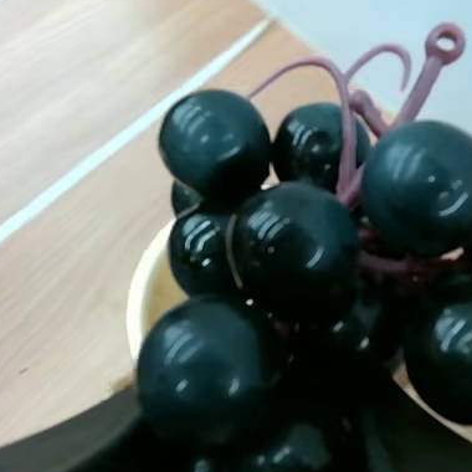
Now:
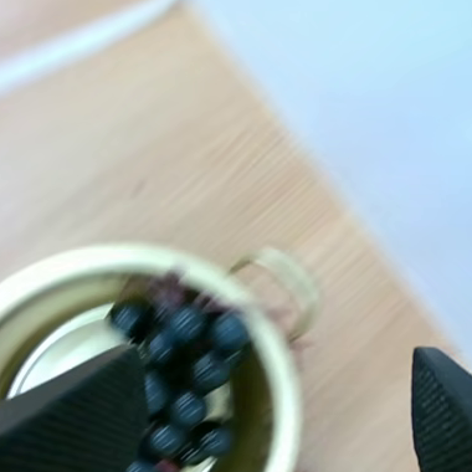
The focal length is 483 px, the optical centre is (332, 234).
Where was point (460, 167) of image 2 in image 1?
out of view
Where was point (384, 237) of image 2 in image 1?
out of view
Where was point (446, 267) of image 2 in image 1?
out of view
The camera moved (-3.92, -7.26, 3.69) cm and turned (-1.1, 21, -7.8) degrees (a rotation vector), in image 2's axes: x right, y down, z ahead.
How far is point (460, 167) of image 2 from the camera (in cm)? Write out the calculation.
Same point in image 1: out of view, so can't triangulate
Estimated depth: about 25.0 cm
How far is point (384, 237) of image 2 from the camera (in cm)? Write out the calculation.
Same point in image 1: out of view, so can't triangulate
Estimated depth: about 34.0 cm
